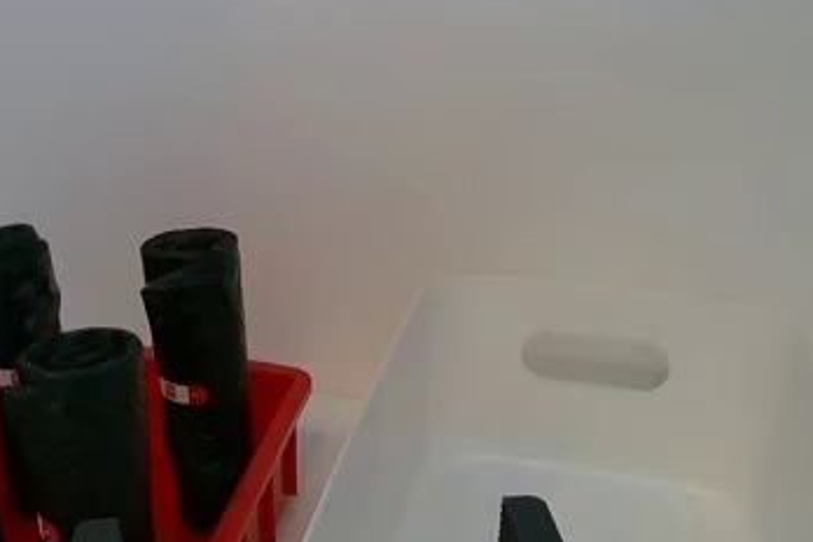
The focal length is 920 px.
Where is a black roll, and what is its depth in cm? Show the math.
Location: (192, 267)
Opposite edges: (162, 383), (246, 376)
Apparent size = sqrt((246 - 162)**2 + (383 - 376)**2) = 84 px
Real size ~ 4.1 cm
Distance from the camera = focal length * real size / apparent size = 920 * 4.1 / 84 = 44.9 cm
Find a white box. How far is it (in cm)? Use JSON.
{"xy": [676, 426], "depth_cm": 50.0}
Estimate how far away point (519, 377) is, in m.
0.52
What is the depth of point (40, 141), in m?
0.61
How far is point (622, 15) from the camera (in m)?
0.48
